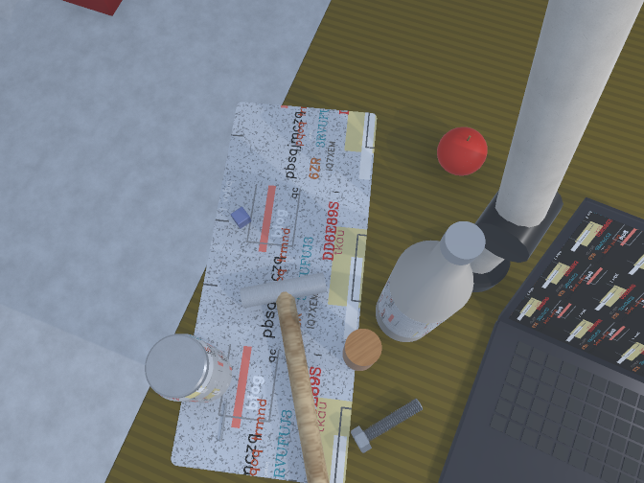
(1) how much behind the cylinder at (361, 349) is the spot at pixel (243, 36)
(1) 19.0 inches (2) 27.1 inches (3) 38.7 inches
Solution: 3
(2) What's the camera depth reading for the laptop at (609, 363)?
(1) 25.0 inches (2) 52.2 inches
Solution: 1
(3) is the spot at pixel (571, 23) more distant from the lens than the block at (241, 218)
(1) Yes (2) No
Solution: 2
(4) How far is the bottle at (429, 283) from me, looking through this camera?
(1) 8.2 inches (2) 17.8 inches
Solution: 2
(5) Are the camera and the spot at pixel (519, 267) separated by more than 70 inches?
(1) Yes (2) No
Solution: 2
